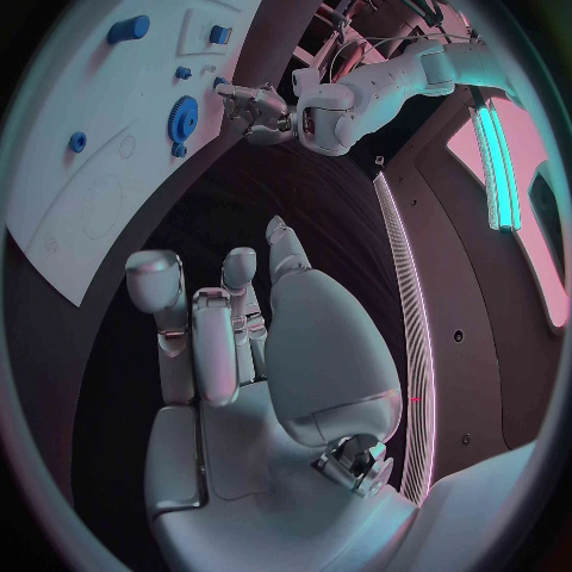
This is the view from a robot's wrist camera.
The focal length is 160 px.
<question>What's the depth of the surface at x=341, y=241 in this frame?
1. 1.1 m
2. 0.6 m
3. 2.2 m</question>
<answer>1. 1.1 m</answer>
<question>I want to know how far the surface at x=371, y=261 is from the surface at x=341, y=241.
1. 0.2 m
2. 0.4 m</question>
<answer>2. 0.4 m</answer>
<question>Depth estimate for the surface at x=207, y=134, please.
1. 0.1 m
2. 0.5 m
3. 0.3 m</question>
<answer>3. 0.3 m</answer>
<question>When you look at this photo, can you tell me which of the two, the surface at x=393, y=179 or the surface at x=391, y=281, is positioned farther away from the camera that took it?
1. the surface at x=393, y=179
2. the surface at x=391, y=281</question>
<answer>1. the surface at x=393, y=179</answer>
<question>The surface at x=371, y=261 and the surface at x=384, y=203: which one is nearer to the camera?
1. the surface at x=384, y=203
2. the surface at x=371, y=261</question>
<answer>2. the surface at x=371, y=261</answer>
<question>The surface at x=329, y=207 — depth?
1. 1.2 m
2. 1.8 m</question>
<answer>1. 1.2 m</answer>
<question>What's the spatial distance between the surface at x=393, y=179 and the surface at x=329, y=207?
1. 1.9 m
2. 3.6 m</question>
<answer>1. 1.9 m</answer>
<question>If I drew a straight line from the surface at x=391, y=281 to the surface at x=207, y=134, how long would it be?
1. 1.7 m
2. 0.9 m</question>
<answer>1. 1.7 m</answer>
